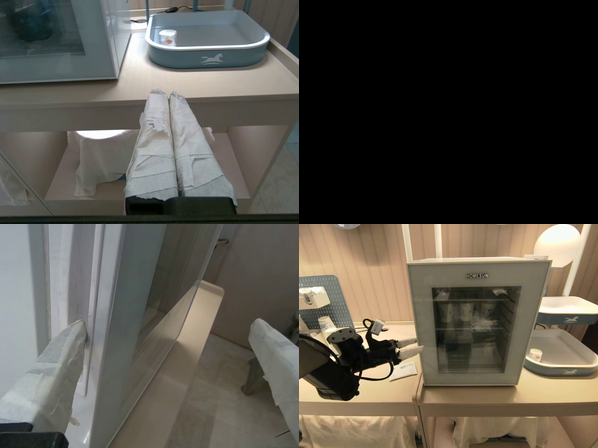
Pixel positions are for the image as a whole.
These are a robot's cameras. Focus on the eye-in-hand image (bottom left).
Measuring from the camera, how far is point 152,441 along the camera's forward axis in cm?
32.8

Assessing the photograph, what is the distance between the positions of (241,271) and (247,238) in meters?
0.265

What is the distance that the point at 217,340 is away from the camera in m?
2.301

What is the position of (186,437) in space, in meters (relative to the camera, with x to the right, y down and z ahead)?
(0.224, 0.630, 1.330)

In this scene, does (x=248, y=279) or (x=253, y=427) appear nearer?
(x=253, y=427)

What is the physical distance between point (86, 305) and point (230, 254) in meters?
1.996

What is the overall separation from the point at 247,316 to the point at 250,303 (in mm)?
125

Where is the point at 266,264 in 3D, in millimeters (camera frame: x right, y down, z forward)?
(963, -597, 1792)

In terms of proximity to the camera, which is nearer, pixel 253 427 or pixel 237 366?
pixel 253 427

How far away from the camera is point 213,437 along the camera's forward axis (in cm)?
139.0

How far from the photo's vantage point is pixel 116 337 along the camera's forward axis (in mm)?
158

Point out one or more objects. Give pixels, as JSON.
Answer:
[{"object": "door", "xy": [118, 316]}]

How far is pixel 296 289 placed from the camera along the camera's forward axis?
1797 millimetres

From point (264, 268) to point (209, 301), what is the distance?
131.7 cm

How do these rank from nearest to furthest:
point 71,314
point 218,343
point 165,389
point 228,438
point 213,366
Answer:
point 71,314 < point 165,389 < point 228,438 < point 213,366 < point 218,343

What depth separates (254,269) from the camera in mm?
1846

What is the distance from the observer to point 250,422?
5.176 feet

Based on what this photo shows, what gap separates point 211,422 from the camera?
4.848ft
